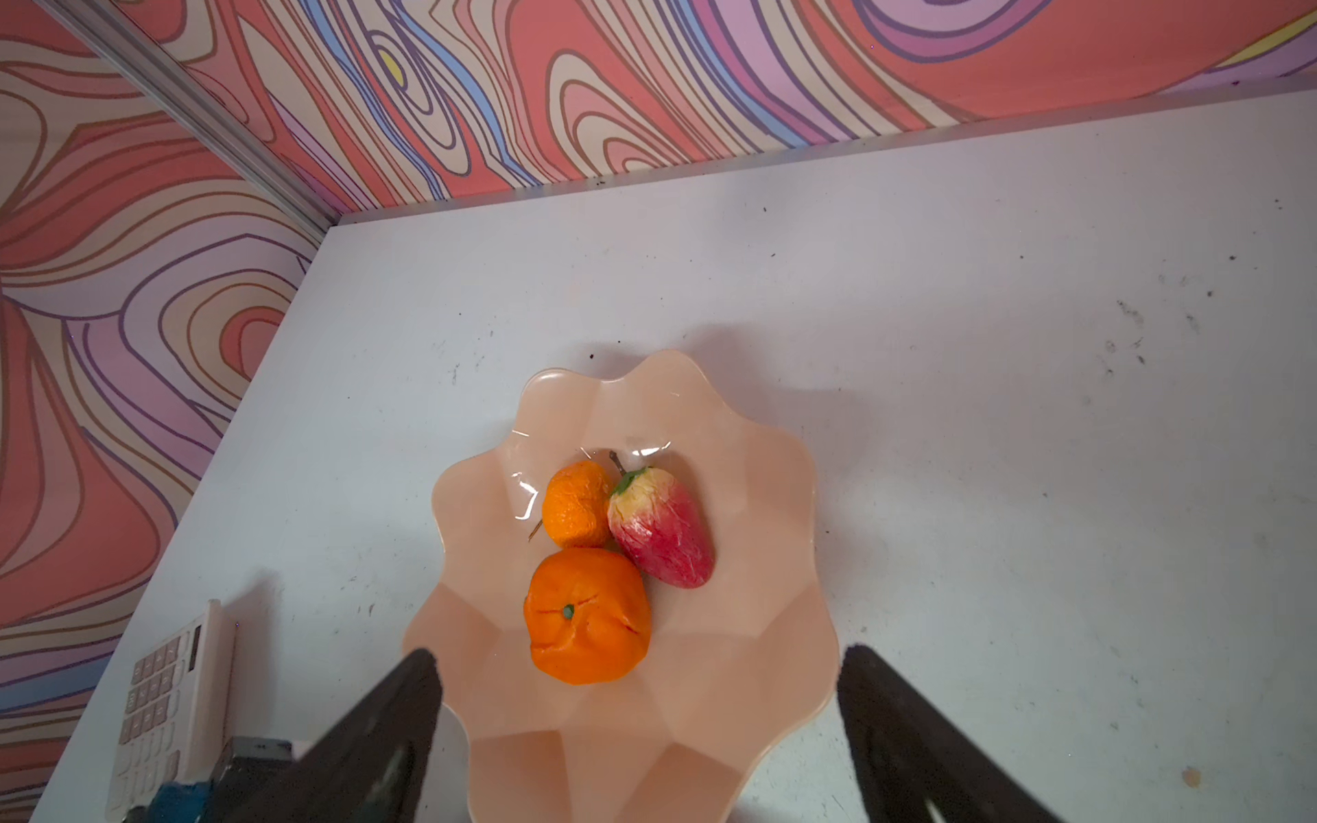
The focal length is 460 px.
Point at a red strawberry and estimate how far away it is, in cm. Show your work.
Pixel: (656, 524)
Endpoints: (626, 554), (698, 505)
Size in the image = √((698 - 626)² + (554 - 505)²) = 87 px
Actual size ≈ 5.0 cm
Distance = focal length × actual size / size in the image = 460 × 5.0 / 87 = 26.4 cm
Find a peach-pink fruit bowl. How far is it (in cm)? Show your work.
Pixel: (647, 747)
Endpoints: (410, 623), (815, 570)
Size in the image = √((815 - 410)² + (623 - 570)²) = 408 px
Actual size ≈ 23.9 cm
Distance = focal length × actual size / size in the image = 460 × 23.9 / 408 = 26.9 cm
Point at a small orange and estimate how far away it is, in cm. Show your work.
Pixel: (573, 512)
Endpoints: (543, 501), (608, 506)
Size in the image = √((608 - 543)² + (506 - 501)²) = 65 px
Actual size ≈ 4.2 cm
Distance = focal length × actual size / size in the image = 460 × 4.2 / 65 = 29.7 cm
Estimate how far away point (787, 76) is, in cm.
39.1
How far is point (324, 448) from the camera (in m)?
0.47
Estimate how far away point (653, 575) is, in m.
0.28
